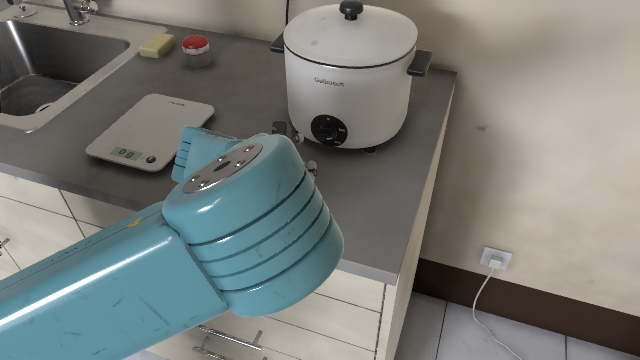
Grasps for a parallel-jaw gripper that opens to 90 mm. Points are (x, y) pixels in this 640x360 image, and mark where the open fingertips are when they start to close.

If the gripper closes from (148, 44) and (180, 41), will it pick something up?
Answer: Yes

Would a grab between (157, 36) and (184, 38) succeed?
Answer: No

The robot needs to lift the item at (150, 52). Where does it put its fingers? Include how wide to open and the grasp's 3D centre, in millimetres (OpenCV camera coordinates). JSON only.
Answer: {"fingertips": [[136, 53], [165, 56]], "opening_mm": 79, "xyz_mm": [-424, -313, 1193]}

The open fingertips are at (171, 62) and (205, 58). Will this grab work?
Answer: No

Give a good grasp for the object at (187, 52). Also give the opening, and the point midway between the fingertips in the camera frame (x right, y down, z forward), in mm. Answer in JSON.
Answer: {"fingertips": [[178, 53], [215, 50]], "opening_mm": 89, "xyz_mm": [-298, -310, 1151]}

